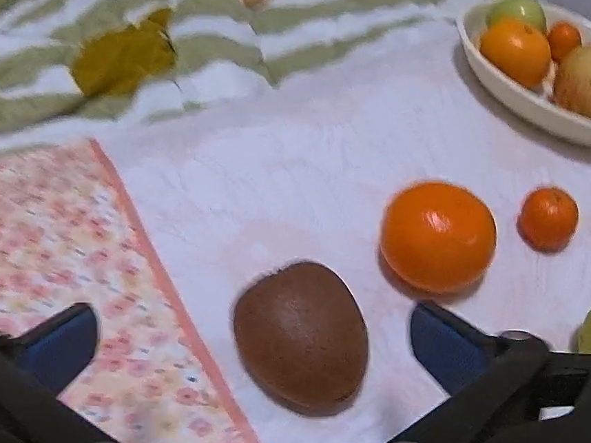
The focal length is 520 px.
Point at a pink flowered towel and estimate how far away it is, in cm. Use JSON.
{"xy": [35, 235], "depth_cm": 26.8}
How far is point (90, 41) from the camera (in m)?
0.736
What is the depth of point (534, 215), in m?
0.258
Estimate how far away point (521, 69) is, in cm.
33.9
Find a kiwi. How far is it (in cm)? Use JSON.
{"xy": [300, 338], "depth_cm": 19.4}
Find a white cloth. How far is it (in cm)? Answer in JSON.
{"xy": [290, 152], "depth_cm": 31.7}
